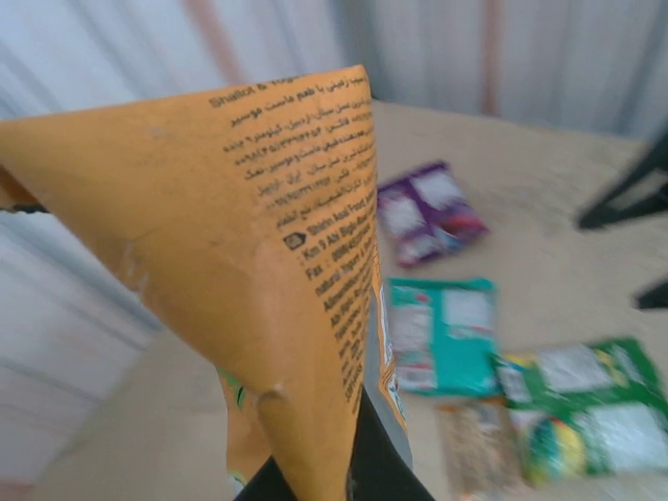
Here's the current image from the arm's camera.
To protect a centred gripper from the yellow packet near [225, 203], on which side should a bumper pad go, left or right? Left
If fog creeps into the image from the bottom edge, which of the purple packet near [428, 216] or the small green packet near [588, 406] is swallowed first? The small green packet
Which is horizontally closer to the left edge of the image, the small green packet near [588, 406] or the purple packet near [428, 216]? The purple packet
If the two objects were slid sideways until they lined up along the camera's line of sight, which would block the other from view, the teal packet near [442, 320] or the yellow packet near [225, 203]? The yellow packet
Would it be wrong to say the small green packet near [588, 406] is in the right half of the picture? No
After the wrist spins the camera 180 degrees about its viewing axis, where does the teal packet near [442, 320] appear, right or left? Left
